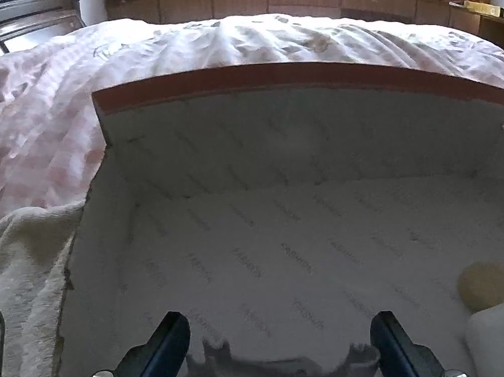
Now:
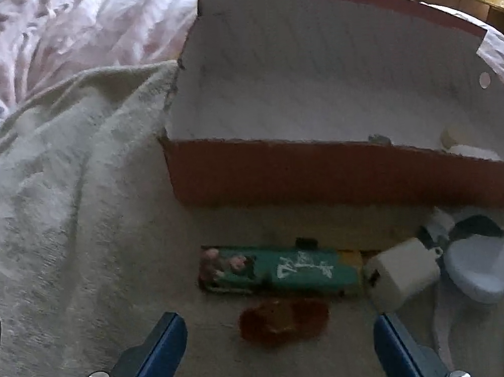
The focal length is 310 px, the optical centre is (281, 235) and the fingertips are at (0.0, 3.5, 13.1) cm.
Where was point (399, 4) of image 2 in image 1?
[395, 78]
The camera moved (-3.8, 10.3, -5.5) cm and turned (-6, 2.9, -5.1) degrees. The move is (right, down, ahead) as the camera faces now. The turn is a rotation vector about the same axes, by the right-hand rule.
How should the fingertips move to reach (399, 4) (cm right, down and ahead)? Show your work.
Same point in image 1: (395, 78)
Lens distortion: too large to triangulate
Estimated depth ≈ 20.1 cm
Right of the camera ≈ 10.4 cm
Down from the camera ≈ -20.4 cm
From the fingertips = (right, down, depth) − fingertips = (10.4, -20.4, 20.1) − (0.0, 3.5, 13.1) = (10.4, -23.9, 7.0) cm
Would the fingertips close on that exact spot? no
